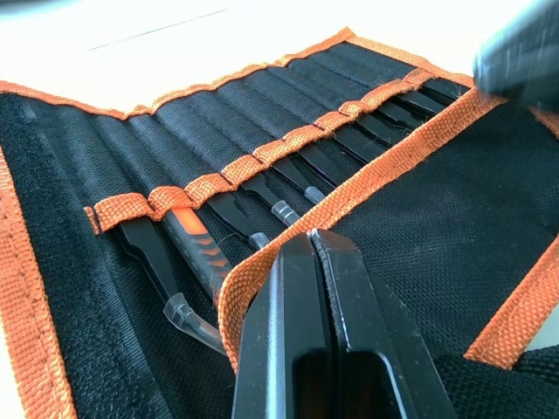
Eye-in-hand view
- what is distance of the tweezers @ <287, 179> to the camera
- Around 135 mm
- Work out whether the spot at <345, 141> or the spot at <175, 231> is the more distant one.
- The spot at <345, 141>
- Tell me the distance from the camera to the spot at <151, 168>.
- Around 131 mm
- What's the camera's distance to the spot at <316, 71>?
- Around 194 mm
